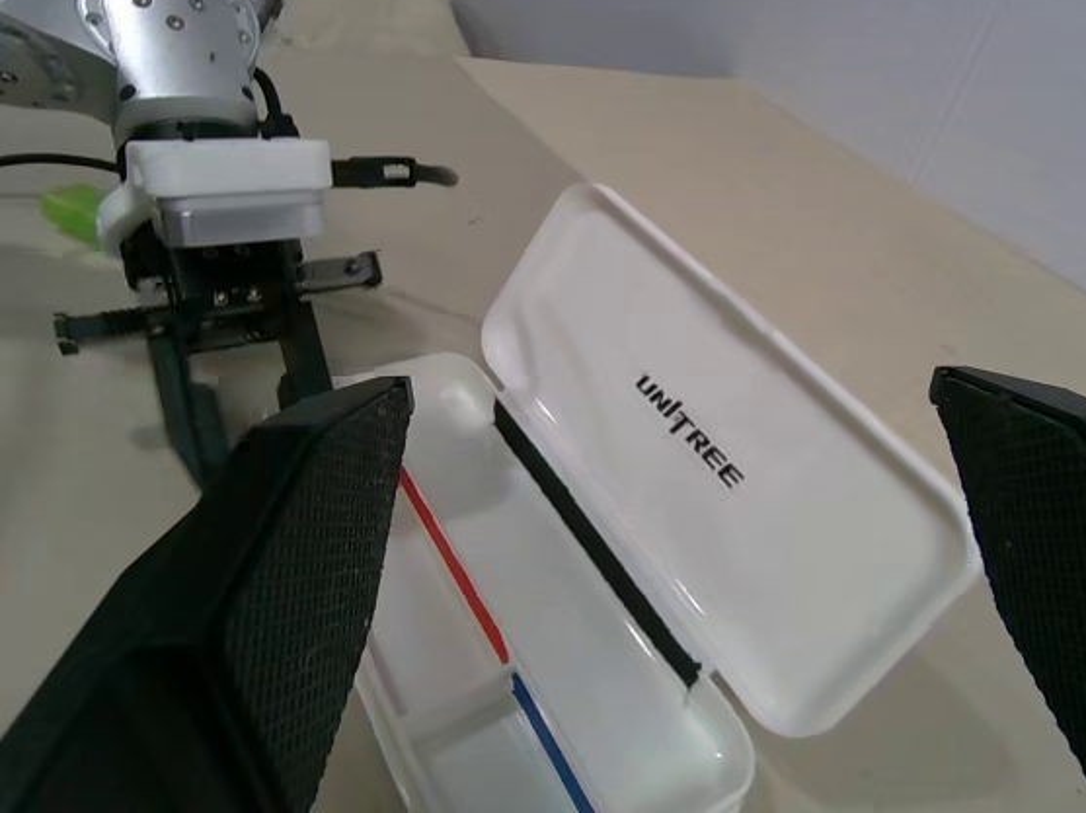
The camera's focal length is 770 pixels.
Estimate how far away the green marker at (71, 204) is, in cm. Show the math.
True size ≈ 2.4 cm
Opposite edges: (70, 237), (73, 186)
Size in the image = √((73 − 70)² + (237 − 186)²) = 51 px
Depth = focal length × true size / size in the image = 770 × 2.4 / 51 = 36.2 cm
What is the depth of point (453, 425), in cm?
31.7
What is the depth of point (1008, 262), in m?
0.644
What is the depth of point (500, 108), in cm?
64.4
